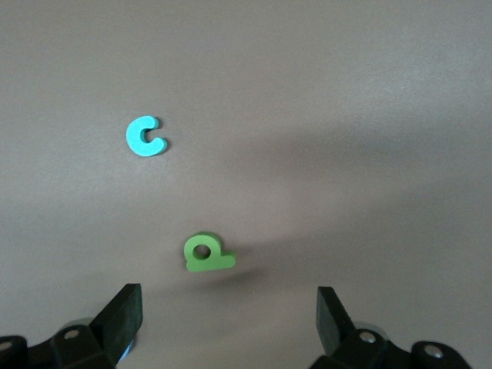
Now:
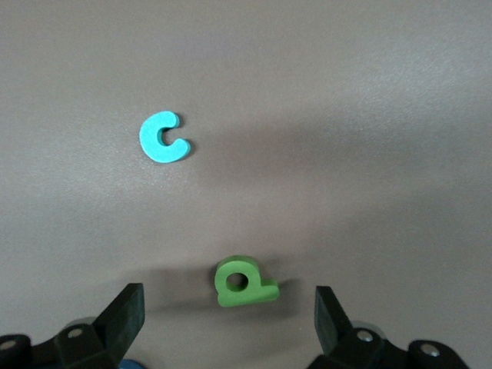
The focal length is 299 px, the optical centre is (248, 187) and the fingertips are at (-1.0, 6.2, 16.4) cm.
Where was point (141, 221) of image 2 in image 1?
[126, 203]
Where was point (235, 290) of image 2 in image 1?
[200, 259]
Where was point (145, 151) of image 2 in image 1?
[130, 147]
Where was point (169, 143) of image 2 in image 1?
[149, 140]
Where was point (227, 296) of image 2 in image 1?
[194, 263]
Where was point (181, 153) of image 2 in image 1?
[158, 149]
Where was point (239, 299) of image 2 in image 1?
[203, 266]
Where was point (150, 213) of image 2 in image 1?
[134, 196]
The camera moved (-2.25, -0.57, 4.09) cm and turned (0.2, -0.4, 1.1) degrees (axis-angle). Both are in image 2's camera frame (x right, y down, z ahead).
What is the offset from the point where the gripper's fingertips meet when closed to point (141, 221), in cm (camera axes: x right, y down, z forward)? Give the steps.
Match in image 1: (126, 203)
Lens distortion: small
With the camera's turn undone = (126, 203) rotated by (-0.2, 0.4, -1.1) degrees = (129, 206)
Parallax in y = 206 - 221 = -15 px
Pixels from centre = 206 - 187 = 19 px
Depth = (focal length * move down - pixels from centre * move ahead) / parallax = (299 * (-0.57) - 19 * 4.09) / (-15) = (-170.43 - 77.71) / (-15) = -248.14 / (-15) = 16.5 cm
Right of the camera = (x - centre x) * depth / focal length = (141 - 248) * 16.5 / 299 = -5.9 cm
Down from the camera = (y - centre y) * depth / focal length = (221 - 187) * 16.5 / 299 = 1.9 cm
Offset = (right, down, depth) - fingertips = (-5.9, 1.9, 16.5) - (-1.0, 6.2, 16.4) = (-4.9, -4.3, 0.1) cm
Between the fingers? no
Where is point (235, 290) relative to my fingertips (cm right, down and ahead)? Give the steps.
Match in image 1: (200, 259)
Lens distortion: small
With the camera's turn undone = (200, 259) rotated by (-0.2, 0.4, -1.1) degrees = (203, 261)
Parallax in x = 203 - 235 = -32 px
Pixels from centre = 203 - 248 = -45 px
Depth = (focal length * move right - pixels from centre * move ahead) / parallax = (299 * (-2.25) - (-45) * 4.09) / (-32) = (-672.75 - (-184.05)) / (-32) = -488.7 / (-32) = 15.3 cm
Right of the camera = (x - centre x) * depth / focal length = (235 - 248) * 15.3 / 299 = -0.7 cm
Down from the camera = (y - centre y) * depth / focal length = (290 - 187) * 15.3 / 299 = 5.3 cm
Offset = (right, down, depth) - fingertips = (-0.7, 5.3, 15.3) - (-1.0, 6.2, 16.4) = (0.3, -0.9, -1.1) cm
Between the fingers? maybe
